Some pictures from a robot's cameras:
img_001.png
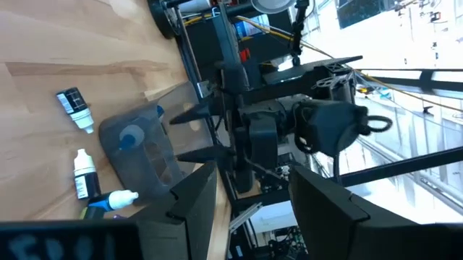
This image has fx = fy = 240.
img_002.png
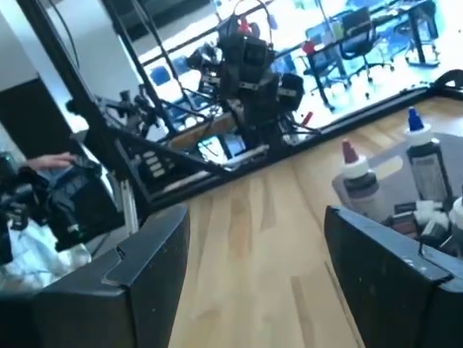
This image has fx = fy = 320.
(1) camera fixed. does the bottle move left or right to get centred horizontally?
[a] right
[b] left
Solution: b
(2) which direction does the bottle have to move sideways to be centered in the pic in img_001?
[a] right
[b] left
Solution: a
